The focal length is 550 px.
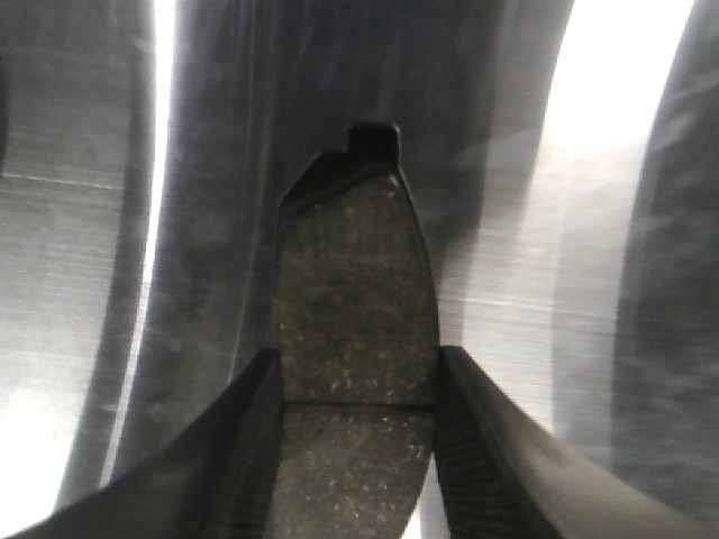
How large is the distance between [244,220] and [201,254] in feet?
0.059

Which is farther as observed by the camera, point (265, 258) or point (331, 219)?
point (265, 258)

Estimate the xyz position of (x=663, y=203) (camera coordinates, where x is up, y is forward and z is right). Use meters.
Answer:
(0.014, 0.167, 0.091)

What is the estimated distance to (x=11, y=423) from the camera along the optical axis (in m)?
0.188

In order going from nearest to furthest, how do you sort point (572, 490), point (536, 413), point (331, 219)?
point (572, 490) → point (331, 219) → point (536, 413)

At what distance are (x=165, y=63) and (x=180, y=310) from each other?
0.253 feet

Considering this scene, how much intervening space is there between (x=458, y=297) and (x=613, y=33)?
0.090 meters

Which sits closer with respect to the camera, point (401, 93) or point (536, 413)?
point (401, 93)

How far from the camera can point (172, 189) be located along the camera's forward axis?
0.573 feet

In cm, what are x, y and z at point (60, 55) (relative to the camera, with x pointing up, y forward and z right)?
(5.9, 16.7, -8.9)

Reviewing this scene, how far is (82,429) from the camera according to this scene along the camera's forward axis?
0.188m

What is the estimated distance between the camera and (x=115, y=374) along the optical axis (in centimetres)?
18.6

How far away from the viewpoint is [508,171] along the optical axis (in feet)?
0.547

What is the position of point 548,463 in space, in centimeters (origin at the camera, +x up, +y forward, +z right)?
(-2.7, 7.2, 2.5)

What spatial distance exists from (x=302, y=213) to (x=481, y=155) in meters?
0.078

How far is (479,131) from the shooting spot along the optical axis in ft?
0.541

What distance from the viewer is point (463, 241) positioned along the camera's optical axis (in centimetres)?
17.6

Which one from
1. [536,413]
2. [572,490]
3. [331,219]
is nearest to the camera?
[572,490]

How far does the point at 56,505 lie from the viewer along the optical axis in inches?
7.59

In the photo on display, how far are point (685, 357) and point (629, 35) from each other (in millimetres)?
100

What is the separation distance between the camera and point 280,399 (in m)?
0.114

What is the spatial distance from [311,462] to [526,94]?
4.62 inches
